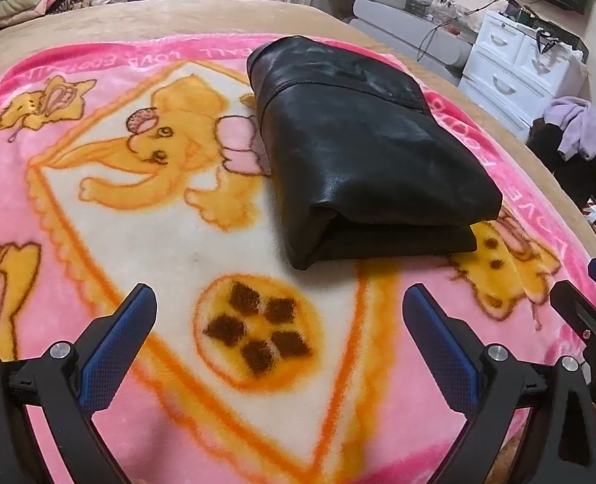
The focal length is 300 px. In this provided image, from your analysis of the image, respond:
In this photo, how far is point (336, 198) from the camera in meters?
0.196

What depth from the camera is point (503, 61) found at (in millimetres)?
1013

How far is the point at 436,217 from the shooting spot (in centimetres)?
23.3

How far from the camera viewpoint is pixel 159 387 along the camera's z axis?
0.518 feet

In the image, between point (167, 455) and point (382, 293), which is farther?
point (382, 293)

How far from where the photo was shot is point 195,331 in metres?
0.189

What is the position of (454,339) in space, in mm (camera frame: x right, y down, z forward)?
(48, 31, 81)

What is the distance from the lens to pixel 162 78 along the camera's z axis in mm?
427

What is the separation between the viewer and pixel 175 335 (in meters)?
0.184

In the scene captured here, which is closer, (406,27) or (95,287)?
(95,287)

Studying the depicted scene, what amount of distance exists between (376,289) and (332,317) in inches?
1.92

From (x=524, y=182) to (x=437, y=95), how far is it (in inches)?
9.76

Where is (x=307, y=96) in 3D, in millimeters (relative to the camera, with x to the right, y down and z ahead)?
(10, -133, 256)

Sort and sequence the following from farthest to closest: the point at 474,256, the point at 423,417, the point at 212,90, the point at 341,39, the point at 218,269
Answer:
the point at 341,39 → the point at 212,90 → the point at 474,256 → the point at 218,269 → the point at 423,417

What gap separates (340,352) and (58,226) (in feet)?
0.852

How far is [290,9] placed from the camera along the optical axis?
1135mm

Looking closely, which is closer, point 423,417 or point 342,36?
point 423,417

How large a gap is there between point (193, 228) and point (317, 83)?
0.185 m

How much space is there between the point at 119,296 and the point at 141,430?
0.099 metres

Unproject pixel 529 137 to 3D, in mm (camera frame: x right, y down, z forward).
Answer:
(999, -398, 950)

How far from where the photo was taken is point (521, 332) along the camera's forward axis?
8.81 inches

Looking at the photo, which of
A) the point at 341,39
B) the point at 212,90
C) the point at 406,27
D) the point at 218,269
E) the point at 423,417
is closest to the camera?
the point at 423,417

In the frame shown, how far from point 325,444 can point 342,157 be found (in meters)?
0.197
